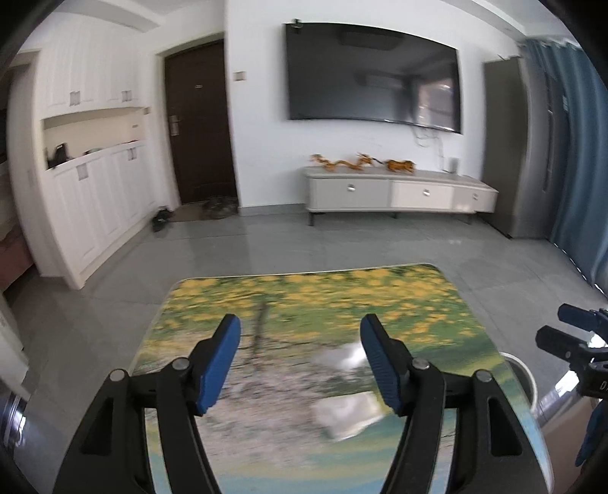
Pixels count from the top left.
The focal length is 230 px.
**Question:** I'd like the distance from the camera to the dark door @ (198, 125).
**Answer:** ~212 centimetres

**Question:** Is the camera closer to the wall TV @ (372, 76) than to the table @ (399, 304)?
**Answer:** no

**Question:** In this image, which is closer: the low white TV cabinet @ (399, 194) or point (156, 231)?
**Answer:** the low white TV cabinet @ (399, 194)

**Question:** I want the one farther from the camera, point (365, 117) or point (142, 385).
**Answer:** point (365, 117)

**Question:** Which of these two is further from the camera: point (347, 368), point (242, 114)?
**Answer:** point (242, 114)

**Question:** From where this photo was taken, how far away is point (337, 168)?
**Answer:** ~170 centimetres

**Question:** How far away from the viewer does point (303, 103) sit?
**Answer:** ~151 centimetres

